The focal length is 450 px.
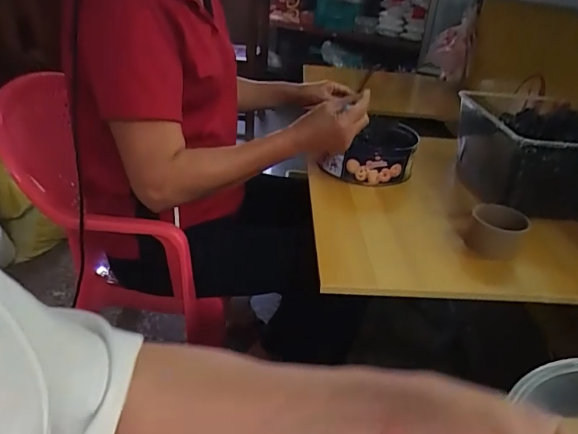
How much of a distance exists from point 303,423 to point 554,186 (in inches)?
27.60

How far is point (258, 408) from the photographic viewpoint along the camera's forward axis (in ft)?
0.913

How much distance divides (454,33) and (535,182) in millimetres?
1483

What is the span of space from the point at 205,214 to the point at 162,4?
42.7 cm

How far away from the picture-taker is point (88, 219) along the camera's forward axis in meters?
0.795

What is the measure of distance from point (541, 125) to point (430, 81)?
1518 millimetres

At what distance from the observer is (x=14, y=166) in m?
0.795

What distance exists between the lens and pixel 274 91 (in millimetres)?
1205

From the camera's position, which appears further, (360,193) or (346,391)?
(360,193)

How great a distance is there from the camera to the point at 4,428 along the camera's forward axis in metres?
0.185

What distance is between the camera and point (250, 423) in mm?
279

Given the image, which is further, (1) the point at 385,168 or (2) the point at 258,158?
(1) the point at 385,168

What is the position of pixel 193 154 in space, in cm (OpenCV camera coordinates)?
(-14.5, -9.6, 69.7)

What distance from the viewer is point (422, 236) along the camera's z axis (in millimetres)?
764

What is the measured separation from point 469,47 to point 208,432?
7.051ft

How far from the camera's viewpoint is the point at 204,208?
3.197ft

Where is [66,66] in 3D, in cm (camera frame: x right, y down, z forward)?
(-40.1, -27.1, 82.9)

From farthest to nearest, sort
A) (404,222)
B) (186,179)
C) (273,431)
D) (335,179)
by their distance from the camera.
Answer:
(335,179)
(404,222)
(186,179)
(273,431)

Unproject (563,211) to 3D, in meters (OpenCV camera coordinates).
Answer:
(0.498, -0.010, 0.810)

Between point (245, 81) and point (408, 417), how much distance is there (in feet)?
3.571

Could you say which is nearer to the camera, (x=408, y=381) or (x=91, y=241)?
(x=408, y=381)

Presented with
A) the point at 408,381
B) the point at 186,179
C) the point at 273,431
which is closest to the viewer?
the point at 408,381

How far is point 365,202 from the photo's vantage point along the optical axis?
0.829 meters
